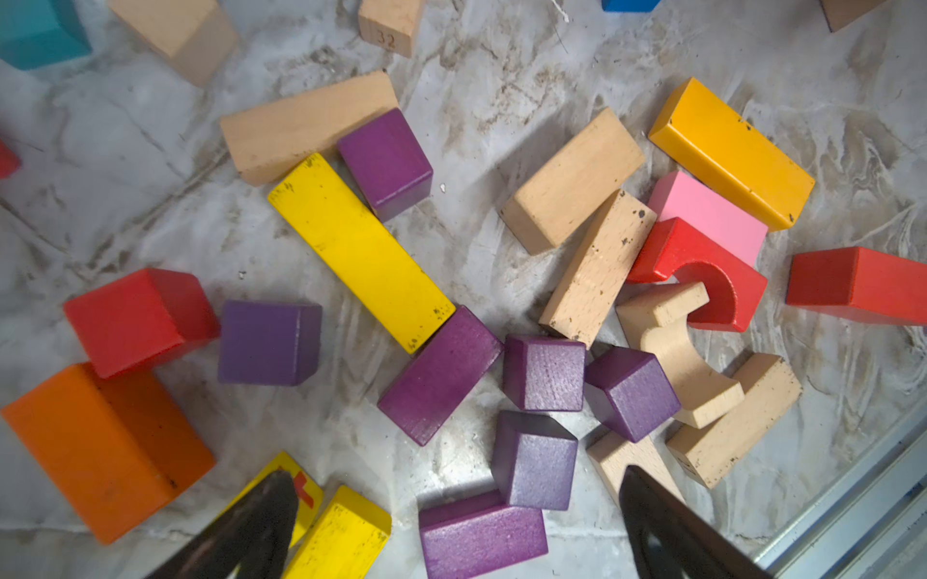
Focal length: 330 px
Q1. how far to strafe and how far to raise or lower to aim at the red block at (135,321)
A rough figure will do.
A1. Left by 0.12 metres, up by 0.03 metres

Q2. how far to strafe and how far to raise or lower to aim at the long yellow bar at (359,250)
A rough figure will do.
A2. Left by 0.04 metres, up by 0.04 metres

Q3. How far off are the gripper fingertips from the loose purple bricks at (544,373)? A rough figure will do.
A3. About 0.06 metres

Q4. Would a 0.2 metres advance of the TCP along its approach vector fall short of the long yellow bar at (359,250)? Reply YES or NO.
A4. NO

Q5. After a 0.054 metres push forward along its pointing axis, is the end effector still shy of the red block at (135,321)? Reply YES or NO.
A5. NO

